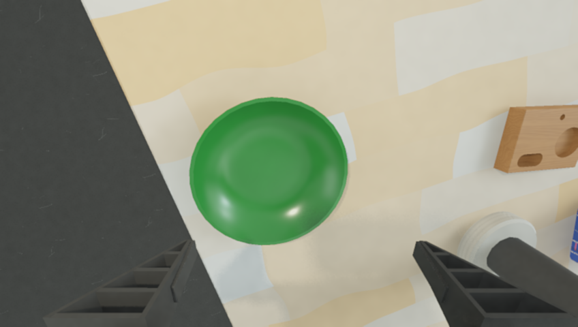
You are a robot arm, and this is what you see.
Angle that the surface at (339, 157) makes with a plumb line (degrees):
35 degrees
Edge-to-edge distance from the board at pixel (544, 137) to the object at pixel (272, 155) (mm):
178 mm
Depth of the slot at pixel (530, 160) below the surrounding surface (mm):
12 mm
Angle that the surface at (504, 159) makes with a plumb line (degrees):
0 degrees
